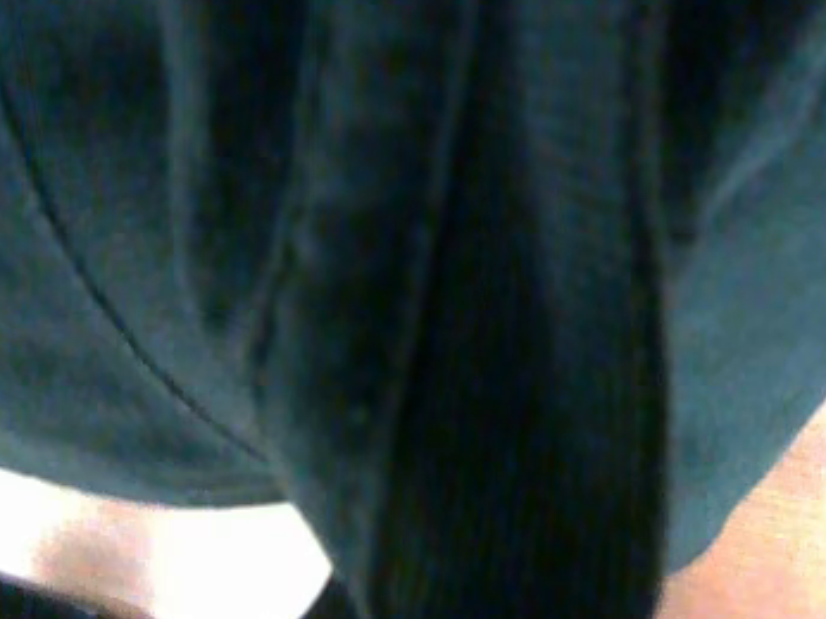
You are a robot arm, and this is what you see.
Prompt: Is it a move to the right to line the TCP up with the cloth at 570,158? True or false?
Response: true

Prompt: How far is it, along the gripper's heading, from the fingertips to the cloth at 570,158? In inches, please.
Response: 0.8 inches along the approach axis.

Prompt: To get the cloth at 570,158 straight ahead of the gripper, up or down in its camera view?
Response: Up from the camera's view.

